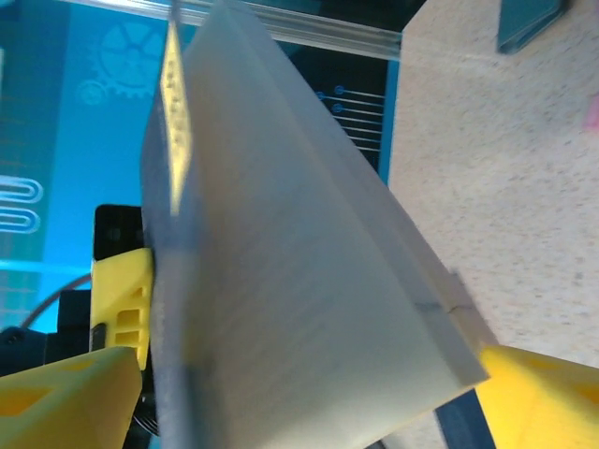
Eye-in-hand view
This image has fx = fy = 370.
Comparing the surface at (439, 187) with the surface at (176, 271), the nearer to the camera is the surface at (176, 271).
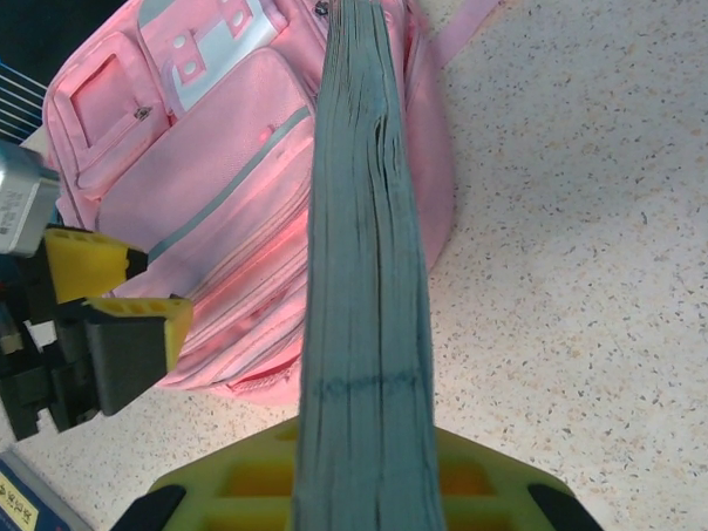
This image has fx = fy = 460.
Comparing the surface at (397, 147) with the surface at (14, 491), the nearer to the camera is the surface at (397, 147).
